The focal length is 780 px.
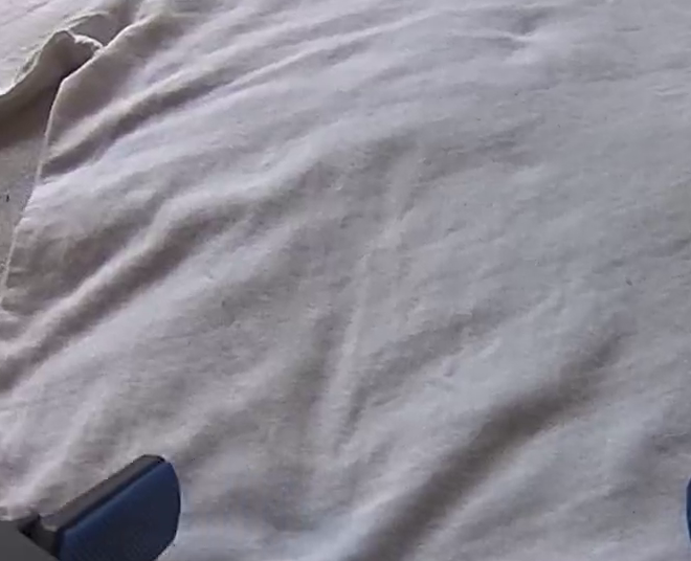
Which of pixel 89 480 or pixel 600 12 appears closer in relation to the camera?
pixel 89 480

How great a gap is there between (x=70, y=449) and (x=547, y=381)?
4.49 inches

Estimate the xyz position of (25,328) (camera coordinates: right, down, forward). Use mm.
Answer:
(-89, 13, 205)

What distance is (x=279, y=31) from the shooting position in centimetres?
30.2

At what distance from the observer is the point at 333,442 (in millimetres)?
173

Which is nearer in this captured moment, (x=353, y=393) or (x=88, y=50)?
(x=353, y=393)

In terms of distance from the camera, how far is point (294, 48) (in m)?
0.292

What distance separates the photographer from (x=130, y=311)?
8.12 inches

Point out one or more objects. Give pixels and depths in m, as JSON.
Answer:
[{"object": "flat white T-shirt", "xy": [392, 202], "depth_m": 0.224}]

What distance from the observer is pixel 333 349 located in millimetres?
191

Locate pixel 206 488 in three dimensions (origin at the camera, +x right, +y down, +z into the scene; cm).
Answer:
(-3.1, 4.6, 16.7)

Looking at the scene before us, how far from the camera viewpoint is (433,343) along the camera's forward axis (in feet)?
0.618

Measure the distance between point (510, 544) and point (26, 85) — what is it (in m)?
0.240

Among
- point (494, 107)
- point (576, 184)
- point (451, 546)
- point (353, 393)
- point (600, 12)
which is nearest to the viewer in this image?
point (451, 546)

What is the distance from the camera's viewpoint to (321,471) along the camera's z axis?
168mm

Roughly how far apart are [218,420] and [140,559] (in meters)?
0.054

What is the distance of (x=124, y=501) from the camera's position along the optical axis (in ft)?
0.401

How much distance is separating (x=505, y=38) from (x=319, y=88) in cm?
7.4
